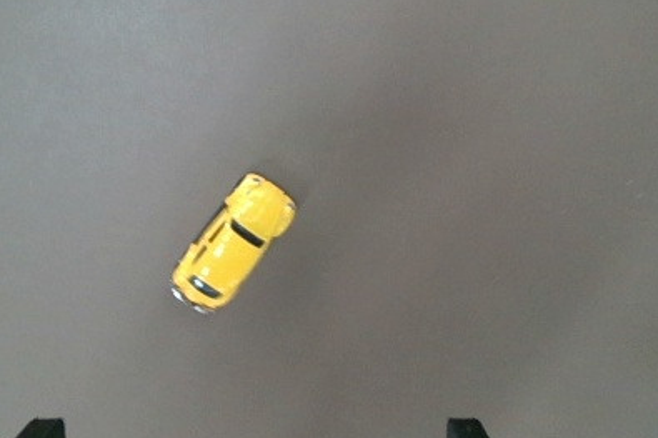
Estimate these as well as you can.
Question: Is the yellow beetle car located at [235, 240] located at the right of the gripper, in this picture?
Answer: no

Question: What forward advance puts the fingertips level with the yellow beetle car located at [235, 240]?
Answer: approximately 292 mm

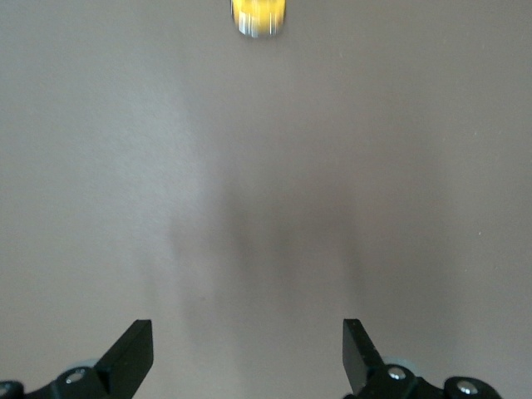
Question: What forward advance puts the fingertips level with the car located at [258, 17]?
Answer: approximately 106 mm

